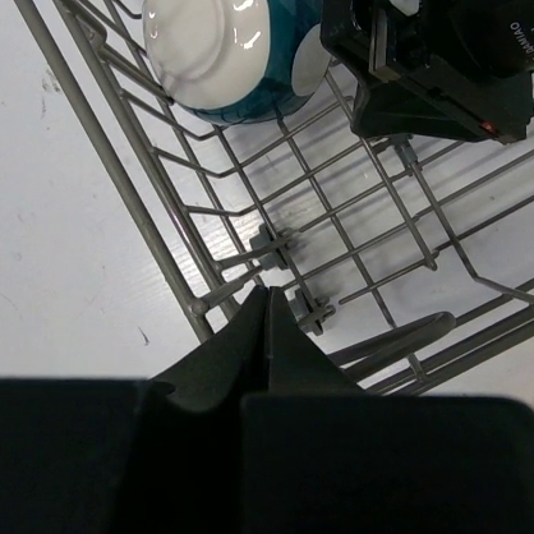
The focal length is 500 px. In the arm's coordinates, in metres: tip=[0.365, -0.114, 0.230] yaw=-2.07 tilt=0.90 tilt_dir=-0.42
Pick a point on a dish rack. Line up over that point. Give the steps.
Dish rack: at (456, 249)
Where the gripper would land: (313, 267)
Error right in the picture ≈ 0.102 m
Error up in the picture ≈ 0.015 m
Picture right, in the arm's axes = (cos(yaw), sin(yaw)) = (cos(-2.07), sin(-2.07)) = (-0.479, -0.878)
Picture up, in the arm's axes = (-sin(yaw), cos(yaw)) = (0.878, -0.479)
Move = error right × picture right + error up × picture up = 0.102 × (-0.479, -0.878) + 0.015 × (0.878, -0.479) = (-0.036, -0.097) m
New position = tip + move = (0.365, -0.114) + (-0.036, -0.097) = (0.329, -0.211) m
Length of the move = √((-0.036)² + (-0.097)²) = 0.103 m
Lined up already (within 0.02 m)? 0.103 ≥ 0.02, so no
